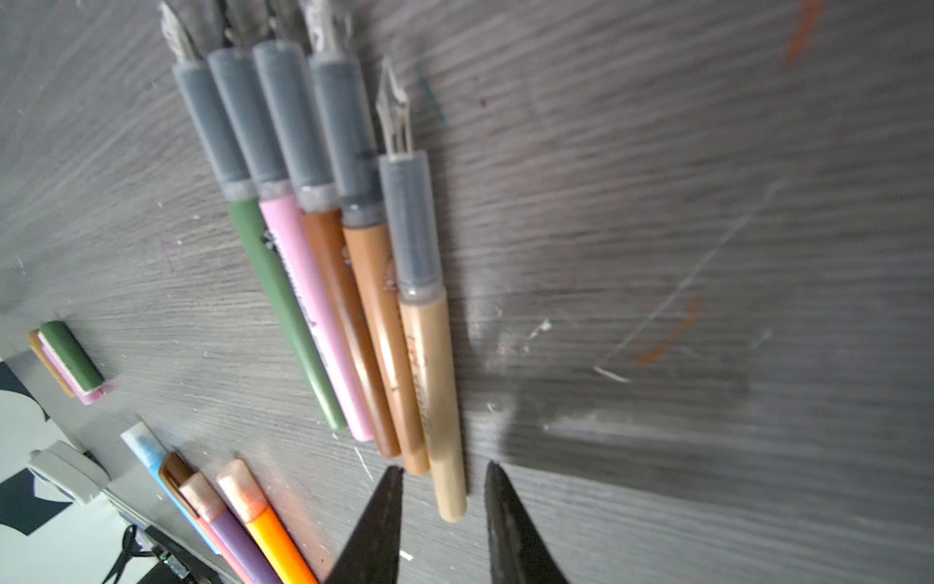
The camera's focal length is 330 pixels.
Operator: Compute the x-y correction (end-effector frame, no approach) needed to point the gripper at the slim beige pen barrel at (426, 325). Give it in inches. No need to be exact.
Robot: 0 left; 2 up
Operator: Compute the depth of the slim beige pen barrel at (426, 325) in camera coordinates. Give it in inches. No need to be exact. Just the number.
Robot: 3
